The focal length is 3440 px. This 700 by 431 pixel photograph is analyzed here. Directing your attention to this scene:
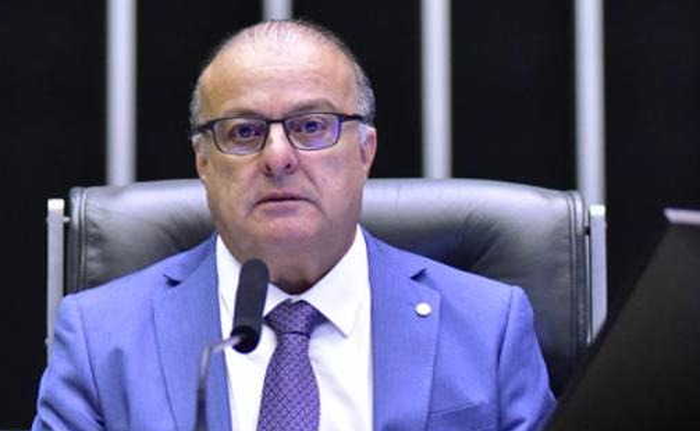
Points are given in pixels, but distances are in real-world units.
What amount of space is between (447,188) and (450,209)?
43 mm

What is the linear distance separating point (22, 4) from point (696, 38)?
124cm

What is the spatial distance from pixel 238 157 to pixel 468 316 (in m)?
0.36

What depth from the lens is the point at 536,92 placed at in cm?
635

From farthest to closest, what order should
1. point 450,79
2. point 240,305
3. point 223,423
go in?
1. point 450,79
2. point 223,423
3. point 240,305

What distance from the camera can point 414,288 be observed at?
452cm

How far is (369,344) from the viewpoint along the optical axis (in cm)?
444

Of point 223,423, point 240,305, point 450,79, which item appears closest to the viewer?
point 240,305

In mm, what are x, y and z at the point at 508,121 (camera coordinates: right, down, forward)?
(293, -173, 6355)

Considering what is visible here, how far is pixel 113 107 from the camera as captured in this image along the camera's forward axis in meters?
6.16

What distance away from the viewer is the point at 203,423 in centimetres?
247

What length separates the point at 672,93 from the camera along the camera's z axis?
637 centimetres

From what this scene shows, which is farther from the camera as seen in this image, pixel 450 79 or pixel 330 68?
pixel 450 79

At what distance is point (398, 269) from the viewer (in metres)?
4.58

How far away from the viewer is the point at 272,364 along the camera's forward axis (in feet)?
14.0

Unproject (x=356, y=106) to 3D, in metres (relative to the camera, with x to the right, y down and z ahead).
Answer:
(0.01, -0.15, 4.59)

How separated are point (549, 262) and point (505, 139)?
171cm

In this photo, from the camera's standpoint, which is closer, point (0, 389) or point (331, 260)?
point (331, 260)

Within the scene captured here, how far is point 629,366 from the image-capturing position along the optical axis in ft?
8.23

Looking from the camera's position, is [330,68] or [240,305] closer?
[240,305]

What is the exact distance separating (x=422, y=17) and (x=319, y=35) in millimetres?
1648

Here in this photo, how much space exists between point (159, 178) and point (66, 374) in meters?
2.02

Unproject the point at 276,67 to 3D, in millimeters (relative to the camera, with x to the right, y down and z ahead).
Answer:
(-97, -194, 4510)
